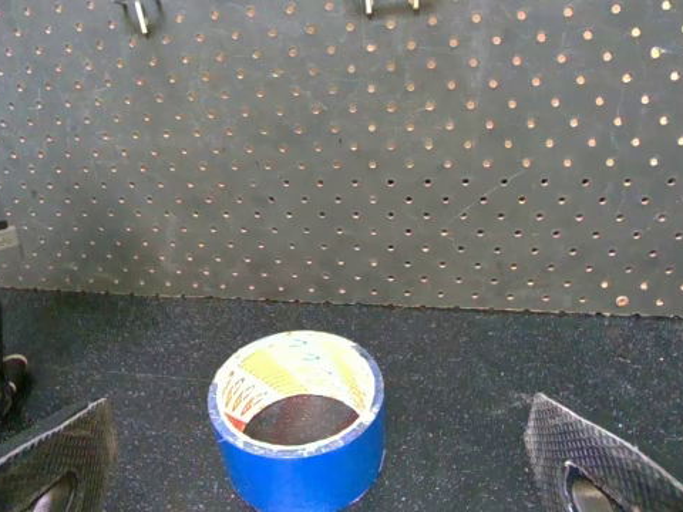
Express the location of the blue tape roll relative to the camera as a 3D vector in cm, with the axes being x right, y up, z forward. (-0.1, -9.8, 21.2)
